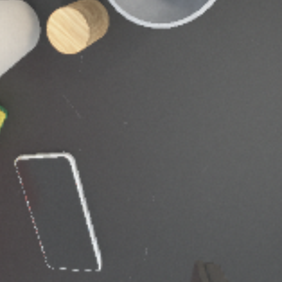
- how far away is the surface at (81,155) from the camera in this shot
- 486 mm
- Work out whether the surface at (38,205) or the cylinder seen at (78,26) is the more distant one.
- the surface at (38,205)
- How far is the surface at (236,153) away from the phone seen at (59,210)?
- 205 mm
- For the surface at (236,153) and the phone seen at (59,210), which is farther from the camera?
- the phone seen at (59,210)
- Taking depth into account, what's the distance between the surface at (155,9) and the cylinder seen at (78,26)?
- 68 mm
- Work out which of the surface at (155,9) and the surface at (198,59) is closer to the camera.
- the surface at (155,9)
